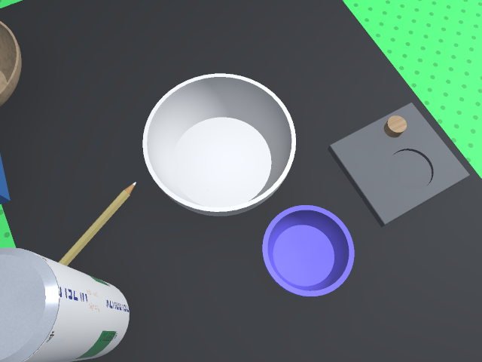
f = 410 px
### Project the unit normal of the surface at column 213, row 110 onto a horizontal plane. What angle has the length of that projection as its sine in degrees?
64

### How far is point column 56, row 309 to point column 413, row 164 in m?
0.29

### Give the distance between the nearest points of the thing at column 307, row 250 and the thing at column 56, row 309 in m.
0.10

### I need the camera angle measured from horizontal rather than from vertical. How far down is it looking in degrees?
69

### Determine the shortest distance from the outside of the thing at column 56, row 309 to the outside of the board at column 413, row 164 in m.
0.20

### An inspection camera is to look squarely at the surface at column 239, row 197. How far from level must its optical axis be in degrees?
90

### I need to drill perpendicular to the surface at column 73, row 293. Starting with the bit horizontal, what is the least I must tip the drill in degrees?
0

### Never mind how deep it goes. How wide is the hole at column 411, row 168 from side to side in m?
0.04

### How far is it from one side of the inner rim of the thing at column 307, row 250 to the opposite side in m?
0.06

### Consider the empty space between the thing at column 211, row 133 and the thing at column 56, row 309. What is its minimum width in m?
0.07

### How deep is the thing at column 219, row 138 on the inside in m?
0.04

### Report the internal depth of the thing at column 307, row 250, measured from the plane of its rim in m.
0.02

